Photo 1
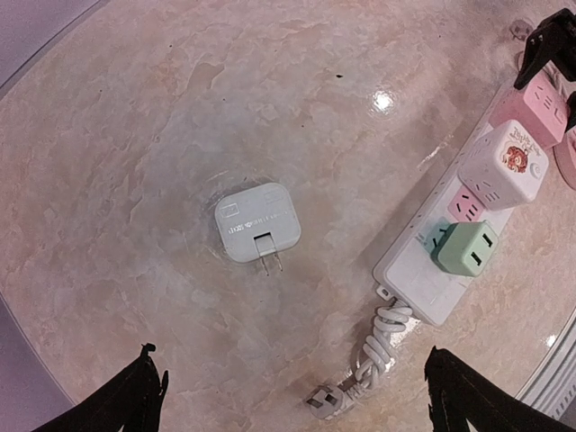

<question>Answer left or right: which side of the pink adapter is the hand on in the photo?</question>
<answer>Left.</answer>
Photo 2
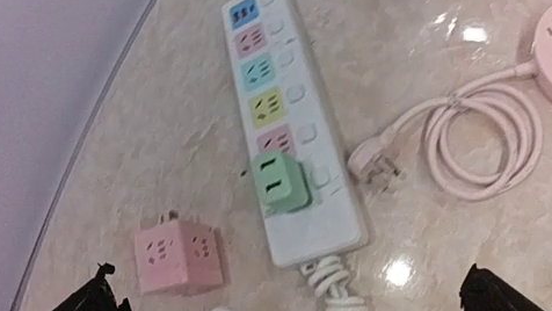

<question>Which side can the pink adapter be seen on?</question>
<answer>Left.</answer>
